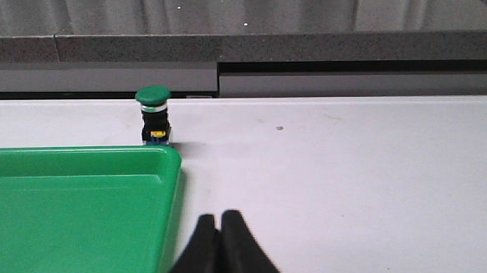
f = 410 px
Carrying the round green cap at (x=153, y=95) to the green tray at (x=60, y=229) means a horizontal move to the left in the frame.
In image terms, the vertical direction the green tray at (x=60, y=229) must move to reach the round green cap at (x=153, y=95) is up.
